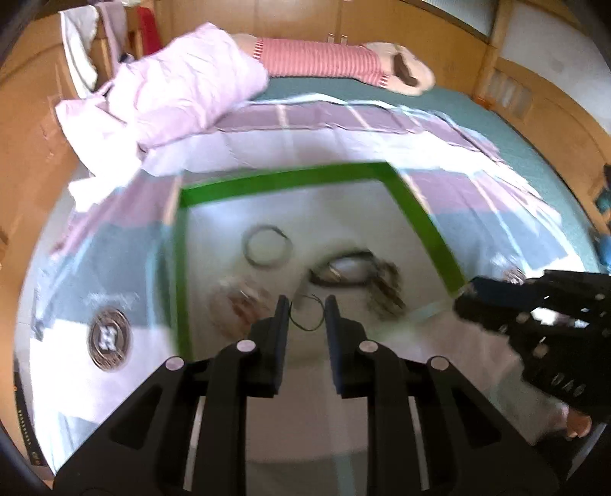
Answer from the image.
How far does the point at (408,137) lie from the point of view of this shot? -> Around 50.0 cm.
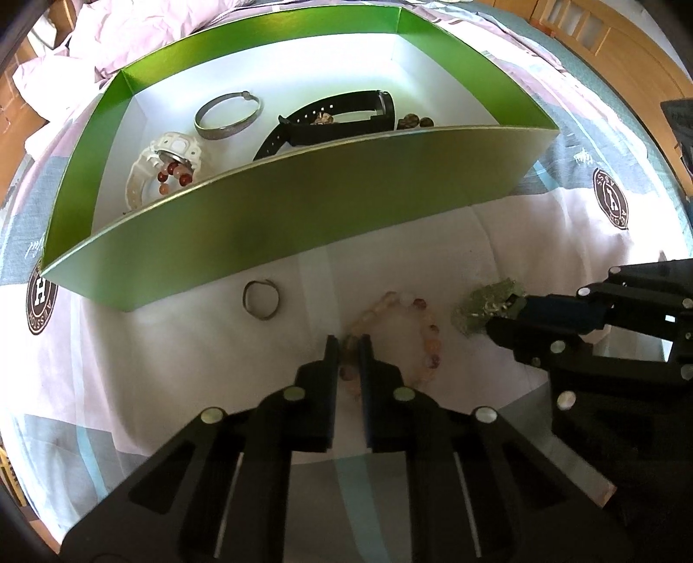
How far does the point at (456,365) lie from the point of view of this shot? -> Around 12.5 cm.
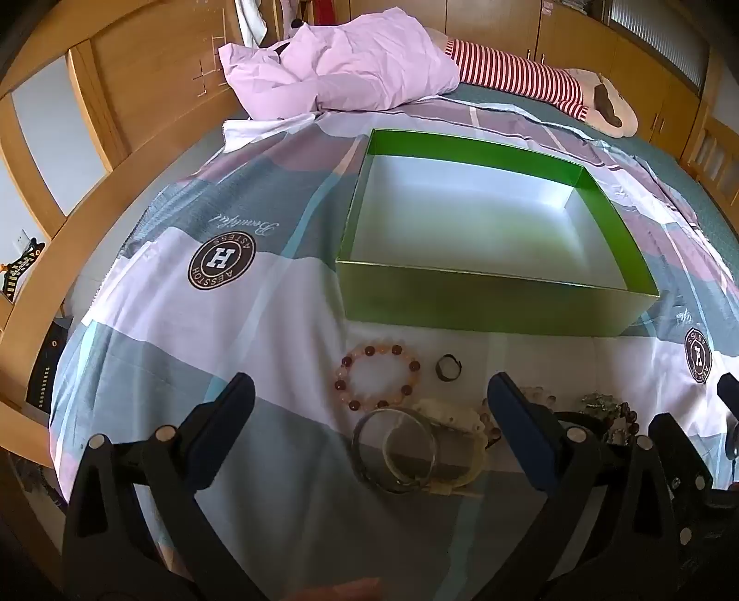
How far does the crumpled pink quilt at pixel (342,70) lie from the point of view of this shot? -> Around 44.9 cm.
